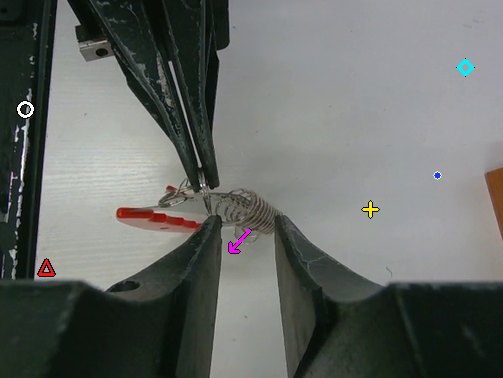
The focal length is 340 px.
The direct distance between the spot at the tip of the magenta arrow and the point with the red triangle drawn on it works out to 6.0 inches.
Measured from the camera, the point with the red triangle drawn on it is 10.9 inches away.
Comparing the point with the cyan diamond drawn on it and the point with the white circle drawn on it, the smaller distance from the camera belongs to the point with the white circle drawn on it.
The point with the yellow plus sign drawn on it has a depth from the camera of 12.5 inches.
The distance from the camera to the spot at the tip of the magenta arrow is 11.7 inches.
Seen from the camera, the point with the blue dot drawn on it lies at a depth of 13.2 inches.
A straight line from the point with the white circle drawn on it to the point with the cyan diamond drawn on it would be 17.6 inches long.
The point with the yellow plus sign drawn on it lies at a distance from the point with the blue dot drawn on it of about 3.2 inches.
